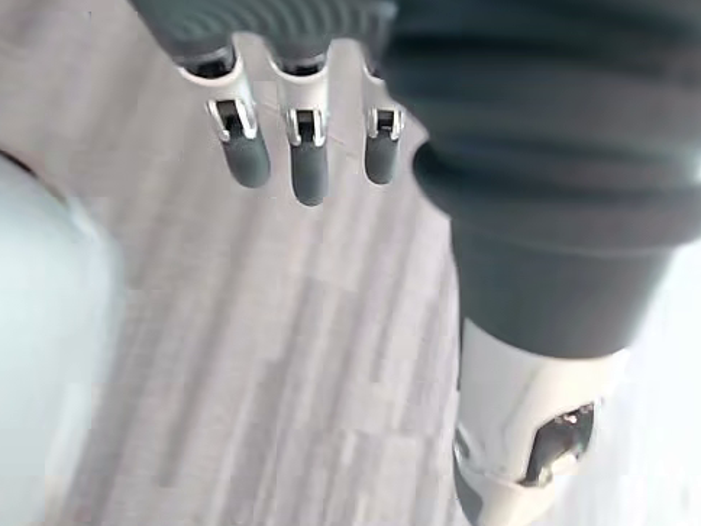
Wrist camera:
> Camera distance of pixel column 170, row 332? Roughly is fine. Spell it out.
twenty-two inches
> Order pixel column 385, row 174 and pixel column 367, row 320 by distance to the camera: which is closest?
pixel column 385, row 174
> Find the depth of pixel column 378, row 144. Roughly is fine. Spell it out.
seven inches
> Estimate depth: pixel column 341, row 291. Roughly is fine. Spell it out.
twenty-eight inches
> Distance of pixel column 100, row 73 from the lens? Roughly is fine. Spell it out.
twenty-one inches
